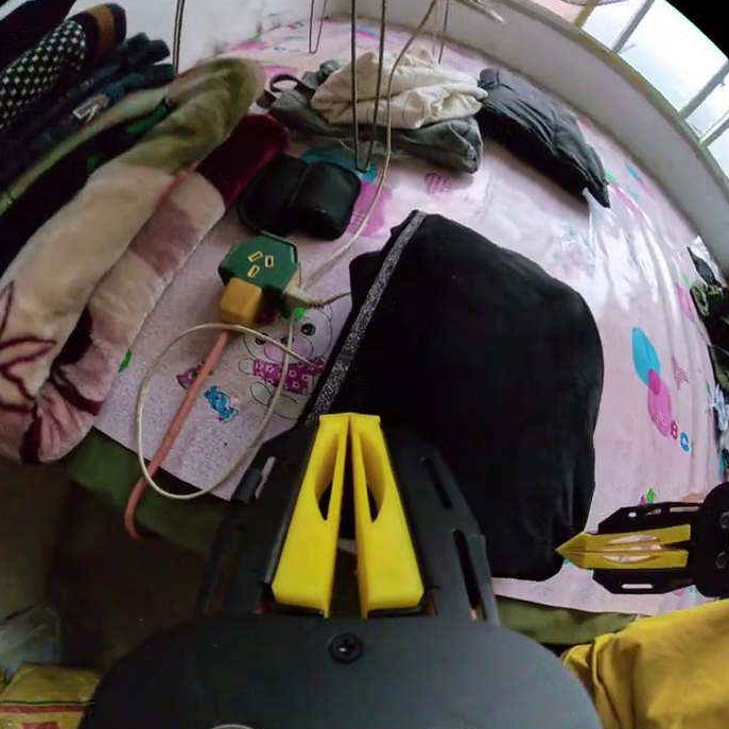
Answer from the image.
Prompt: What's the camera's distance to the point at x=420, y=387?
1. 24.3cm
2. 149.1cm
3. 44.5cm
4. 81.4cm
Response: 1. 24.3cm

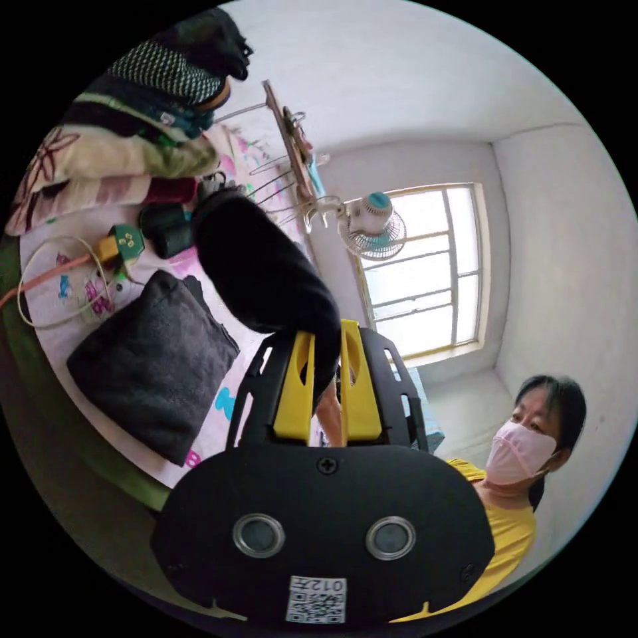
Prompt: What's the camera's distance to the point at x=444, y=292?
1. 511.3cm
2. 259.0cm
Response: 2. 259.0cm

